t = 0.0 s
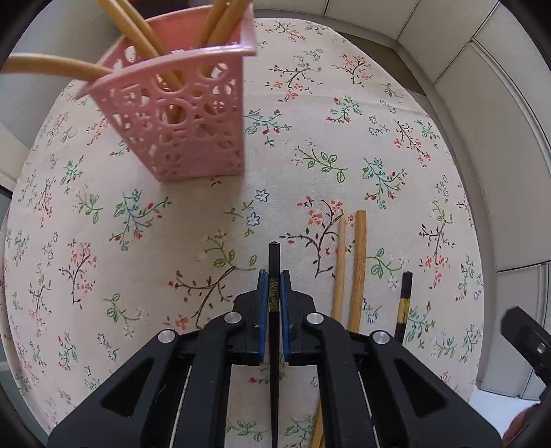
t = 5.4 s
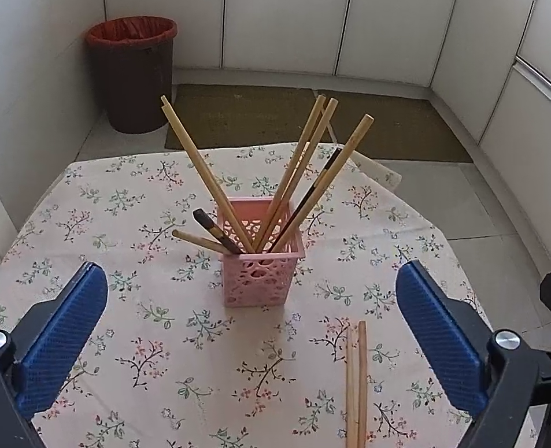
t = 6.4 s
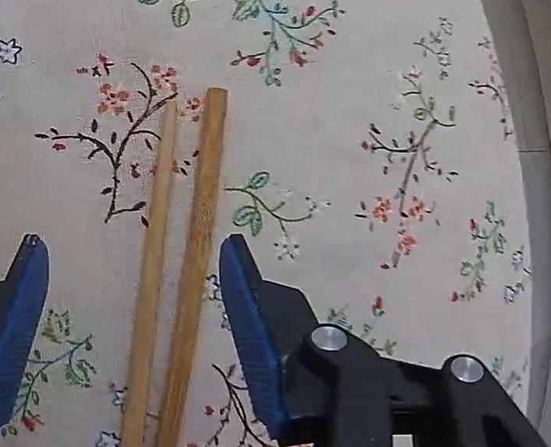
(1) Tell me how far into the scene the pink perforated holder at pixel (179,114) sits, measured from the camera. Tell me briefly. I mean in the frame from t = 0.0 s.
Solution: 83 millimetres from the camera.
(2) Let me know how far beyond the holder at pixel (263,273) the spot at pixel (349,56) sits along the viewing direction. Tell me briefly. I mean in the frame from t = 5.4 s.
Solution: Around 789 millimetres, I think.
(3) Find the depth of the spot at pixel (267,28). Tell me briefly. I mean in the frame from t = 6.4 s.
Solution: 174 millimetres, roughly.
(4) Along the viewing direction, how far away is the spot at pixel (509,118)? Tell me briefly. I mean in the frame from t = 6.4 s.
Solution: Approximately 240 millimetres.
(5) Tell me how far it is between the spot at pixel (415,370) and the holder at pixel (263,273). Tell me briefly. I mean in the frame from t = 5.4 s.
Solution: Somewhere around 204 millimetres.
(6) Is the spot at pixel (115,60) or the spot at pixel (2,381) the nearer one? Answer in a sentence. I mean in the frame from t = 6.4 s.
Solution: I'd say the spot at pixel (2,381).
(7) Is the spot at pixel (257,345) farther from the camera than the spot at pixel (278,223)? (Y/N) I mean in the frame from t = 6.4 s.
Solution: N.
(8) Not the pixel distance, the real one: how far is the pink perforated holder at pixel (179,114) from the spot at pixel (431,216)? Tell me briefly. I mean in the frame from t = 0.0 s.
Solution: ~214 millimetres
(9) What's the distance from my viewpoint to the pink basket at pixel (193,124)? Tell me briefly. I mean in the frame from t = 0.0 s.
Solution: Maybe 91 millimetres.
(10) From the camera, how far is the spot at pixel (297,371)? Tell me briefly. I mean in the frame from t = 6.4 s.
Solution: Depth: 83 millimetres.
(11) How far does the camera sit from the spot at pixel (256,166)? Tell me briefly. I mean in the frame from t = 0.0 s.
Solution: Maybe 153 millimetres.
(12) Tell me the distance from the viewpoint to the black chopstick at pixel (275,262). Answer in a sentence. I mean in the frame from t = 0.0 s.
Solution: The black chopstick at pixel (275,262) sits about 129 millimetres away.
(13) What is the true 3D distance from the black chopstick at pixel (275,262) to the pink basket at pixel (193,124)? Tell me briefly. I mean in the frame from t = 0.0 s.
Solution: Looks like 91 millimetres.
